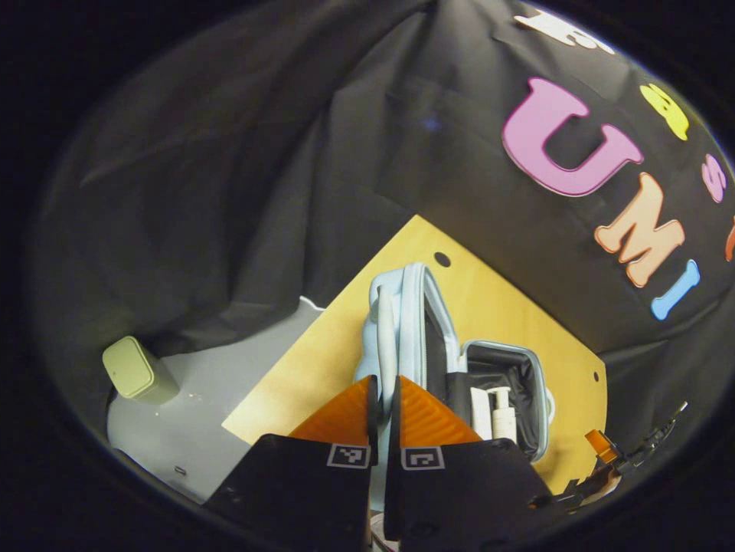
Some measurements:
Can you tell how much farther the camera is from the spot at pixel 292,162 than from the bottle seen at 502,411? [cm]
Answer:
22.6
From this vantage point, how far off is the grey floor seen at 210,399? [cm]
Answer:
65.6
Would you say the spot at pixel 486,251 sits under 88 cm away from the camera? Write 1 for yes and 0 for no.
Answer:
1
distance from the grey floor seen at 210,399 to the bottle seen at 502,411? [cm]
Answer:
92.2
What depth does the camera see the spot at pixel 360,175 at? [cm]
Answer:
67.3
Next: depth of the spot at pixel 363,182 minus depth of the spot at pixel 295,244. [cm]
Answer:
-11.3
